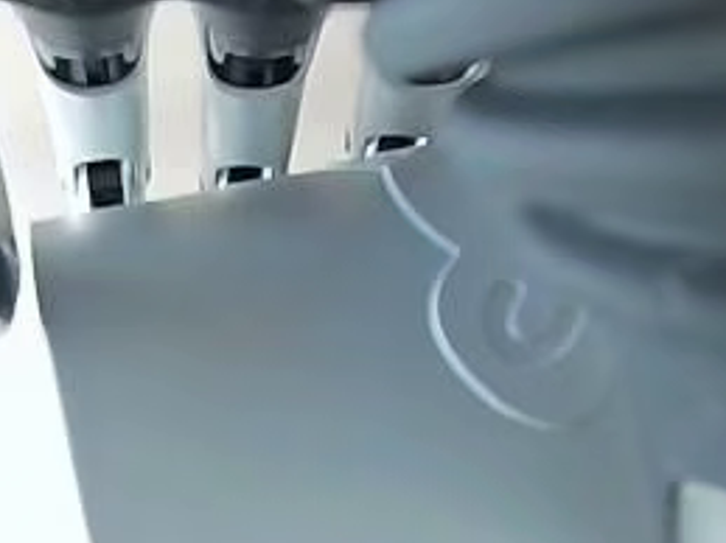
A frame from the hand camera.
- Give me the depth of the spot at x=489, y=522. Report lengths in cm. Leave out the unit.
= 9.3
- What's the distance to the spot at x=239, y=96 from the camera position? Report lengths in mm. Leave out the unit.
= 142
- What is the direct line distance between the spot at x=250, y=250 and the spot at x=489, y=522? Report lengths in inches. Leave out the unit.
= 1.6
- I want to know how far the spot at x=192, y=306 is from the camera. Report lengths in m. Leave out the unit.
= 0.097
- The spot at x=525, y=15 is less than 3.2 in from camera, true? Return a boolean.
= true
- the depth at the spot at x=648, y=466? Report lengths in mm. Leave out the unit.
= 96
